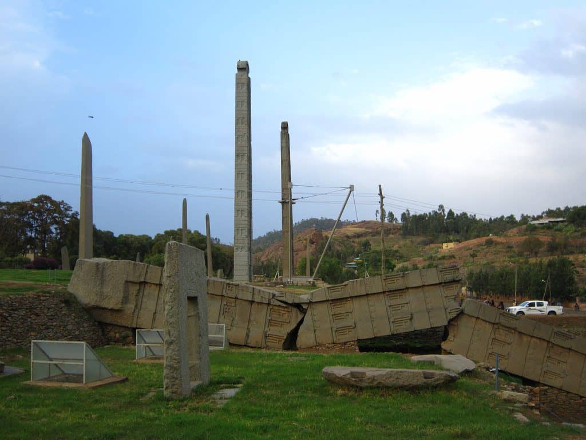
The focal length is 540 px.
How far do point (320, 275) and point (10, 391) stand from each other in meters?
41.8

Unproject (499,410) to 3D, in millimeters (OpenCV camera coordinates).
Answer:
(3146, 2893, 8273)

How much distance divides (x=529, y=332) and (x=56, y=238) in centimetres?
3567

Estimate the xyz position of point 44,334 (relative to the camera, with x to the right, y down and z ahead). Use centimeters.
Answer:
(-693, 318, 1516)

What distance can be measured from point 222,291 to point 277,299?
1.99 meters

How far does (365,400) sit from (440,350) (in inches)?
522

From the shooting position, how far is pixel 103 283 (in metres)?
18.3

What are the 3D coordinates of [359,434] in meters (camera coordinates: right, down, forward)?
(0.81, 2.62, 6.64)

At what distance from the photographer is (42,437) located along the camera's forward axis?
21.2 feet

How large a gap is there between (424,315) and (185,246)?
1150 cm

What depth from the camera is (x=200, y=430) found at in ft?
21.7

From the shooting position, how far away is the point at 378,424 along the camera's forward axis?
23.6 feet

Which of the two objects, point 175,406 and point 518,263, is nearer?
point 175,406

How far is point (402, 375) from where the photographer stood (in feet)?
28.9

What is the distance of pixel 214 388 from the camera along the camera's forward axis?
934cm

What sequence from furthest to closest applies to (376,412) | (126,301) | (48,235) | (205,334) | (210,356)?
(48,235)
(126,301)
(210,356)
(205,334)
(376,412)

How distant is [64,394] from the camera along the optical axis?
8.65m

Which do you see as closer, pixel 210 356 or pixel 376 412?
pixel 376 412

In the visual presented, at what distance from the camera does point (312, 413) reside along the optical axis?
770 cm

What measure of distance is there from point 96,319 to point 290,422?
1292cm

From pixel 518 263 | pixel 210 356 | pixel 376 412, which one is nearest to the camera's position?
pixel 376 412

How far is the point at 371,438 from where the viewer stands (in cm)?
651

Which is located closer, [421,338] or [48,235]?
[421,338]
